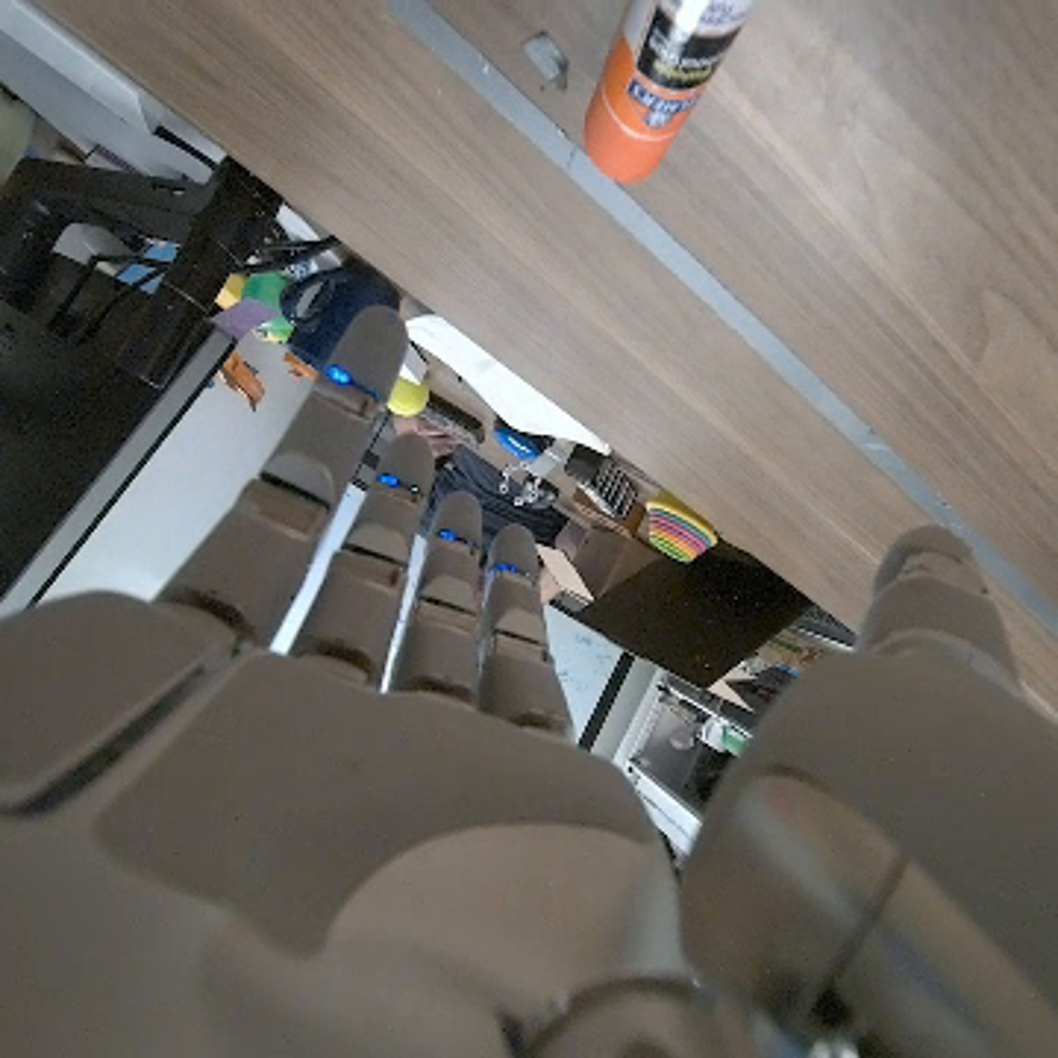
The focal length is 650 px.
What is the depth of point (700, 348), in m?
0.33
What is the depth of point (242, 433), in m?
2.05
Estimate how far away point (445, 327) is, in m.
0.62
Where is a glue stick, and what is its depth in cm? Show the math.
Location: (665, 66)
Endpoints: (613, 48), (696, 99)
Size in the image = √((696 − 613)² + (99 − 48)²) = 97 px
Physical size ≈ 2.4 cm
Distance = focal length × physical size ÷ size in the image = 650 × 2.4 ÷ 97 = 16.1 cm
